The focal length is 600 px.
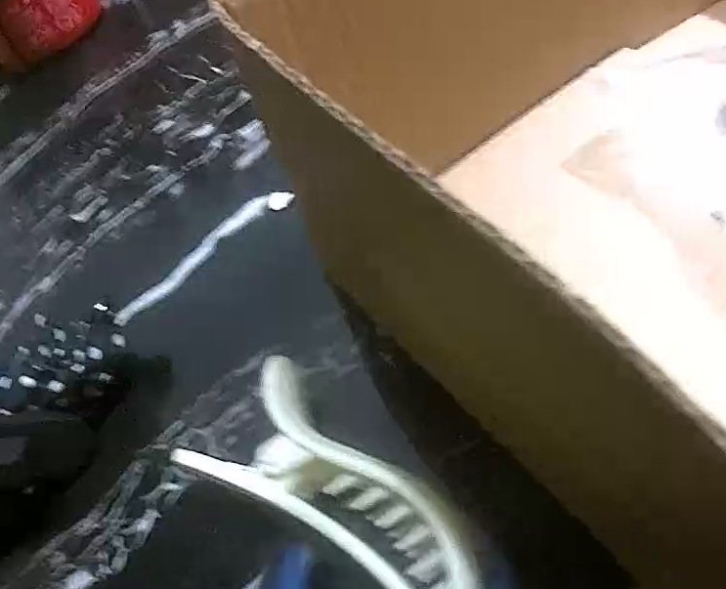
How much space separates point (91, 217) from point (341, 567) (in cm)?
16.2

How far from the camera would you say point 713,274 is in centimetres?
14.4

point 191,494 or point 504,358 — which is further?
point 191,494

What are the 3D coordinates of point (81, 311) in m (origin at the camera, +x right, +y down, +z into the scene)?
(-0.095, 0.003, 0.188)

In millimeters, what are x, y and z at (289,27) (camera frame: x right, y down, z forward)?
(-16, -57, 118)

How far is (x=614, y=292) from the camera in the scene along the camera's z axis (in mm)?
148

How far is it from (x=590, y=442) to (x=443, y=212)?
3.9cm

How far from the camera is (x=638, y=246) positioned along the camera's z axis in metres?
0.154

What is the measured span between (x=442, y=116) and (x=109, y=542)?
14.9cm

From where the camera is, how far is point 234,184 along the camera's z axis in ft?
0.667

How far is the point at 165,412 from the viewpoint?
159 millimetres

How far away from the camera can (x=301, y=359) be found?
15.9 cm

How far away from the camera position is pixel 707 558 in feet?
0.210

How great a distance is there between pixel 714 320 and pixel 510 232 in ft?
0.200

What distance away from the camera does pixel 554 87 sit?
18.9cm

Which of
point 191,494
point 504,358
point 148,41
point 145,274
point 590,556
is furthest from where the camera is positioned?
point 148,41

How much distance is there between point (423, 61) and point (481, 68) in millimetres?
24

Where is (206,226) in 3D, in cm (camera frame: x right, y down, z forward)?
(-5.2, -2.4, 19.5)

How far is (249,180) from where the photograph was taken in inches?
7.97

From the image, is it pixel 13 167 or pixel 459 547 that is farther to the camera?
pixel 13 167

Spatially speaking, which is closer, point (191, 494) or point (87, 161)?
point (191, 494)

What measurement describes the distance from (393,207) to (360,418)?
0.080m

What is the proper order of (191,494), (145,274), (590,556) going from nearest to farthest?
(590,556) → (191,494) → (145,274)
